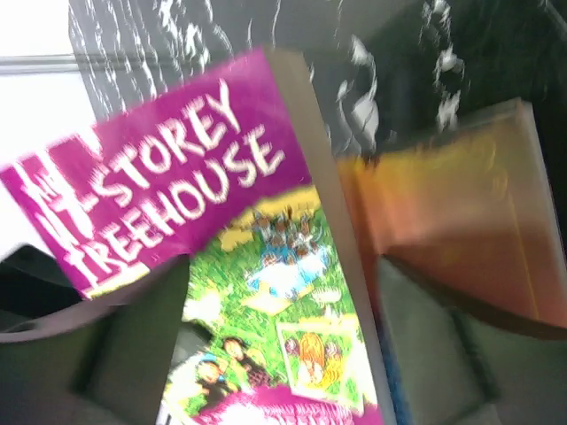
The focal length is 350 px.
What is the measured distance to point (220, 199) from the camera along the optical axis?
135 millimetres

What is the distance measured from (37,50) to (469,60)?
902mm

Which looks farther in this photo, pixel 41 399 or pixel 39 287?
pixel 39 287

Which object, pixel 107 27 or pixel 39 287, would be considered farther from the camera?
pixel 107 27

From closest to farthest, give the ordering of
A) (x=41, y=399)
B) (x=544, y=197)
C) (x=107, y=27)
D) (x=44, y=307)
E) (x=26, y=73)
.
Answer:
1. (x=41, y=399)
2. (x=544, y=197)
3. (x=44, y=307)
4. (x=107, y=27)
5. (x=26, y=73)

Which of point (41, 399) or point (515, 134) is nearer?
point (41, 399)

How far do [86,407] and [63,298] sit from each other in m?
0.145

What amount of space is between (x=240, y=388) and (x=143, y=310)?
0.103 m

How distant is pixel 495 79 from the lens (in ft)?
0.400

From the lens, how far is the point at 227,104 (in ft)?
0.391

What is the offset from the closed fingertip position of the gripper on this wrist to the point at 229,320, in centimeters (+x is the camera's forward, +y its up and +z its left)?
(1.3, -2.9, 2.5)

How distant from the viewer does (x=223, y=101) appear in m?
0.119

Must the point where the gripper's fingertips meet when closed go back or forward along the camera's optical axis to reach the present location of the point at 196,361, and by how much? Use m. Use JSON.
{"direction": "forward", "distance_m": 0.031}

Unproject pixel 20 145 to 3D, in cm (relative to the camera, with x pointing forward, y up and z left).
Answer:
(72.0, 14.9, 56.0)

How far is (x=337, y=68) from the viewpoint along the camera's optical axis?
6.98 inches

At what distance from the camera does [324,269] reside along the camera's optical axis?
5.37 inches

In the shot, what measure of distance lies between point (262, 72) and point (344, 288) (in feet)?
0.277

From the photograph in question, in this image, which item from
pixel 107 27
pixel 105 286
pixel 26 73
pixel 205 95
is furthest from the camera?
pixel 26 73

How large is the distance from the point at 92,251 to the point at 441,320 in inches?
5.61

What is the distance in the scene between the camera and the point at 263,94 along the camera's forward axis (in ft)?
0.379

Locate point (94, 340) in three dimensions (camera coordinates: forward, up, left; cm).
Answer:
(7.5, -2.7, 4.2)

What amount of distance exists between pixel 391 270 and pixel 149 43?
14.66 inches

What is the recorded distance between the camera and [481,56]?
12.4cm

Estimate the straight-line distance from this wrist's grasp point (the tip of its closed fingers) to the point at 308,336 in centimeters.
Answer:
3.4

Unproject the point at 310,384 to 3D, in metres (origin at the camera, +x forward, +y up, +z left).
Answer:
(0.159, -0.078, -0.011)

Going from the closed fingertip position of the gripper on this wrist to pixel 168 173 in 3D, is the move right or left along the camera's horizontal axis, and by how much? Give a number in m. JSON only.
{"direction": "left", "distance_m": 0.044}

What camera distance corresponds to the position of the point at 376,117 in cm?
16.7
